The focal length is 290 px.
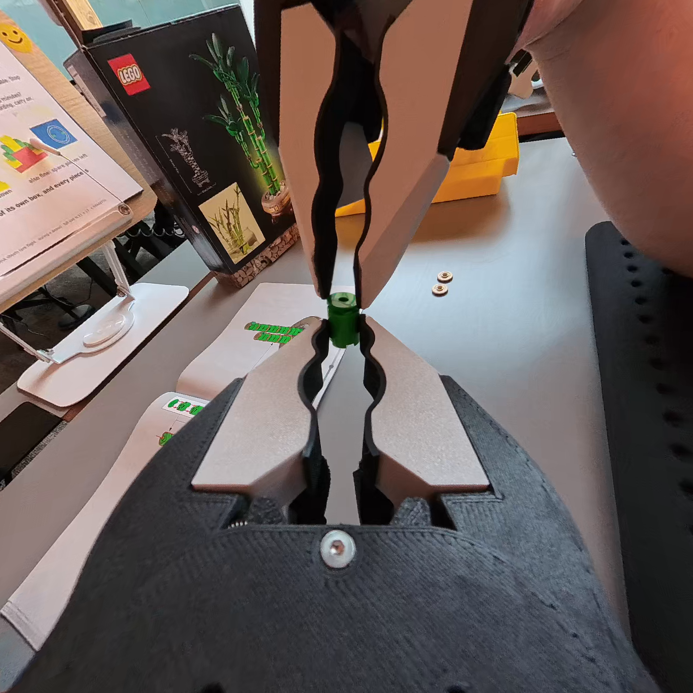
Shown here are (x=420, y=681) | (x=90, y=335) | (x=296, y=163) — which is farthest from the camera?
(x=90, y=335)

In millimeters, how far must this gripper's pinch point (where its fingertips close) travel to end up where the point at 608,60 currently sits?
195

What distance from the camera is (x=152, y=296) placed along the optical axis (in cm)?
47.9

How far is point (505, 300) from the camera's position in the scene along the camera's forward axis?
299 millimetres

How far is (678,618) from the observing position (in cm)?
13.0

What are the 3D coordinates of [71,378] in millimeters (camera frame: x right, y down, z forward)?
(-362, 43, 383)

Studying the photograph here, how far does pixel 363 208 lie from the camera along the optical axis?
490 millimetres

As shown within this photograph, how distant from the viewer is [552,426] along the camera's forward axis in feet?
0.69

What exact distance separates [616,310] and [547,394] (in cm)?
9.5

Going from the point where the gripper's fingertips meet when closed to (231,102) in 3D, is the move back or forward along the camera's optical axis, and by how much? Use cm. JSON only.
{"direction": "forward", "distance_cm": 19.8}

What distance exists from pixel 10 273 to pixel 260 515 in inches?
15.67

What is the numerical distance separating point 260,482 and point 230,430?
1.9cm

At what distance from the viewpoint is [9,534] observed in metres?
0.26

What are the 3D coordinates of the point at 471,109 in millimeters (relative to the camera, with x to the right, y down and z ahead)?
(37, -71, 87)

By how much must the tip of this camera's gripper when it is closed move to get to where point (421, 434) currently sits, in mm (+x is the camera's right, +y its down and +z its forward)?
(20, 37, -77)

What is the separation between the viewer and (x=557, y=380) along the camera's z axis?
23.3 cm

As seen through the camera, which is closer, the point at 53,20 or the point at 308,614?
the point at 308,614

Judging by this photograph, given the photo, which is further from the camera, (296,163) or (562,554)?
(296,163)

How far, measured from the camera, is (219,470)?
0.07 m

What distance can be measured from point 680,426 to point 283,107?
10.72 inches

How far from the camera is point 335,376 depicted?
0.946 ft

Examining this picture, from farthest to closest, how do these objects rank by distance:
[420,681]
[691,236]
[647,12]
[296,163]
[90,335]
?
1. [90,335]
2. [691,236]
3. [647,12]
4. [296,163]
5. [420,681]

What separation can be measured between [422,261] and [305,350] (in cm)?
31.0

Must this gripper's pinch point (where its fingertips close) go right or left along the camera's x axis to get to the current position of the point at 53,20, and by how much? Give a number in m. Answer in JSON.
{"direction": "left", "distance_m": 2.025}

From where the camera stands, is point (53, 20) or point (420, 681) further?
point (53, 20)

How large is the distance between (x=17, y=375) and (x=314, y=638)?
260.0 centimetres

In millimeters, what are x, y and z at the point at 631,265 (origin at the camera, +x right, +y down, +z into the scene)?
(258, -73, 263)
